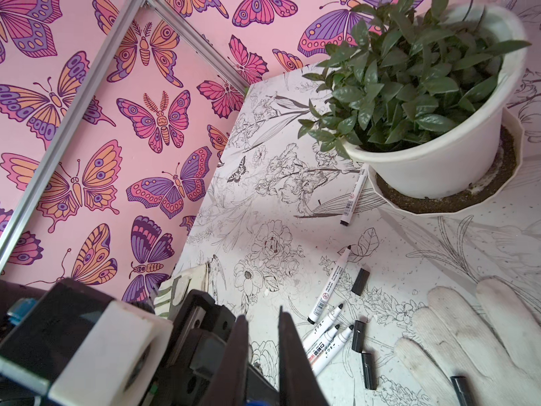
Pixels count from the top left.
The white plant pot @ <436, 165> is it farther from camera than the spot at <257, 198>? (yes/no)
No
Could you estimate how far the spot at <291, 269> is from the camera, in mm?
~423 mm
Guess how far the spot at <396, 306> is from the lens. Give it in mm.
~300 mm
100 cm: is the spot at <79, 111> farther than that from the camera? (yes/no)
No
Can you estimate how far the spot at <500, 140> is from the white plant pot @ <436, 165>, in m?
~0.127 m
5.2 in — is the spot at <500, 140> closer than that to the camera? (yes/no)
No
